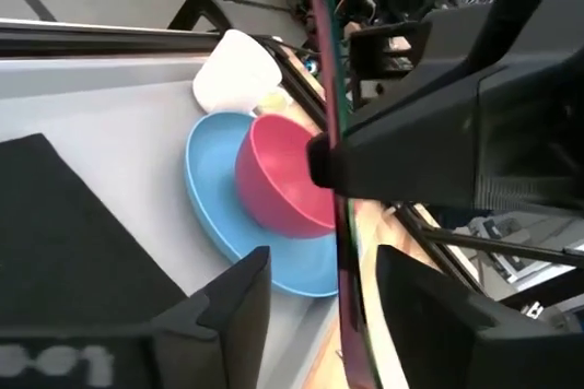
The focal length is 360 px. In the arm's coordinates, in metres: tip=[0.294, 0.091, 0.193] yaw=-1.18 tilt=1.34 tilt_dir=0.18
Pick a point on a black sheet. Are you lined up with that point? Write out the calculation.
Black sheet: pixel (48, 267)
Spot straight below the gripper: (328, 261)
Gap right in the picture ≈ -0.067 m
Gap up in the picture ≈ 0.076 m
Picture right, in the arm's axes = (cos(yaw), sin(yaw)) = (cos(-1.18), sin(-1.18)) = (0.381, -0.925)
Picture up, in the arm's axes = (-sin(yaw), cos(yaw)) = (0.925, 0.381)
Move = gap right · picture right + gap up · picture up = -0.067 · (0.381, -0.925) + 0.076 · (0.925, 0.381) = (0.045, 0.091) m
Target = tip + move = (0.294, 0.091) + (0.045, 0.091) = (0.339, 0.182) m
Distance to move = √(0.045² + 0.091²) = 0.102 m
Lined up (within 0.02 m)? 0.102 ≥ 0.02, so no
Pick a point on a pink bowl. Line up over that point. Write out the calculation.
Pink bowl: pixel (287, 202)
Spot straight below the gripper: (328, 261)
Gap right in the picture ≈ 0.064 m, ignoring height (the point only appears left of the landing spot because of the viewpoint)
Gap up in the picture ≈ 0.178 m
Picture right, in the arm's axes = (cos(yaw), sin(yaw)) = (cos(-1.18), sin(-1.18)) = (0.381, -0.925)
Picture up, in the arm's axes = (-sin(yaw), cos(yaw)) = (0.925, 0.381)
Move = gap right · picture right + gap up · picture up = 0.064 · (0.381, -0.925) + 0.178 · (0.925, 0.381) = (0.189, 0.009) m
Target = tip + move = (0.294, 0.091) + (0.189, 0.009) = (0.483, 0.100) m
Distance to move = √(0.189² + 0.009²) = 0.189 m
Already lined up (within 0.02 m)? 0.189 ≥ 0.02, so no
